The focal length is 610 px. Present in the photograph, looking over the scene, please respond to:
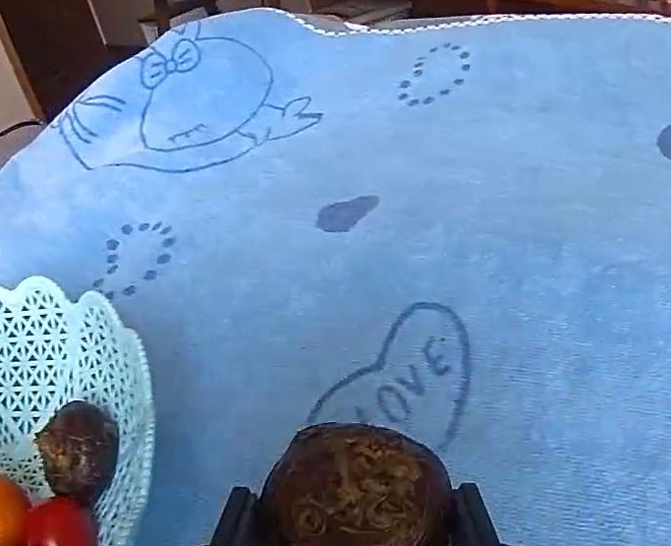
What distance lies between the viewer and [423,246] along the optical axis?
0.292 metres

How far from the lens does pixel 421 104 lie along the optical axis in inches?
16.36

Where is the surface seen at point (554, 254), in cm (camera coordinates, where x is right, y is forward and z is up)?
(10.0, 26.6, 1.0)

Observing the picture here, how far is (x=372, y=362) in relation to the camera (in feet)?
0.805

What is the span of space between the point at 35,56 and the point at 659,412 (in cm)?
572.5

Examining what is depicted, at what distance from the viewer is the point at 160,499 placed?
217mm

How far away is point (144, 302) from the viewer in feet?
1.023

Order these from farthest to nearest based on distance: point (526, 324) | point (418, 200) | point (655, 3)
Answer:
point (655, 3), point (418, 200), point (526, 324)

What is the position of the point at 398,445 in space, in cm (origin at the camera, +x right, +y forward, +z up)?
(1.2, 11.5, -3.4)

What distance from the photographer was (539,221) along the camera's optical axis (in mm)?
286

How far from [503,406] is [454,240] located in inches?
3.94

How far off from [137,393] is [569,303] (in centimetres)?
17.7

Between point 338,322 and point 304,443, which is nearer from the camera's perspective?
point 304,443

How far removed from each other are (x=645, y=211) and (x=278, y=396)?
0.653 ft

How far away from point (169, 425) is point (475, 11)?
1589 mm

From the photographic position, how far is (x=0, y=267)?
319mm

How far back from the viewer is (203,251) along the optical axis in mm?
335

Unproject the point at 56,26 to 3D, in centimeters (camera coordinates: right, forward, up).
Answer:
(-255.9, 485.6, 234.4)

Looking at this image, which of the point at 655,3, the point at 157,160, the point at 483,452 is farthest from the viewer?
the point at 655,3

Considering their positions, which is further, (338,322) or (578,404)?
(338,322)

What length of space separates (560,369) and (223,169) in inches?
10.67

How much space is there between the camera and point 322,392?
0.240m

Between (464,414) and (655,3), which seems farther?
(655,3)
